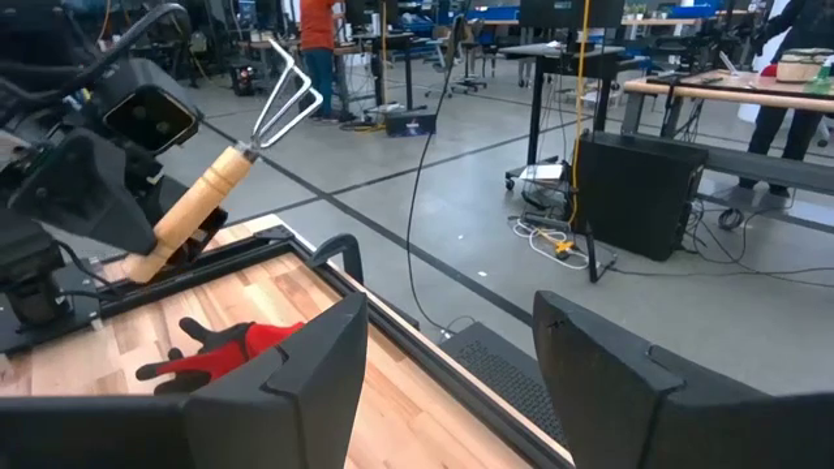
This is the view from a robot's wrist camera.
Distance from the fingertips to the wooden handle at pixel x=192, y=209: seven inches.
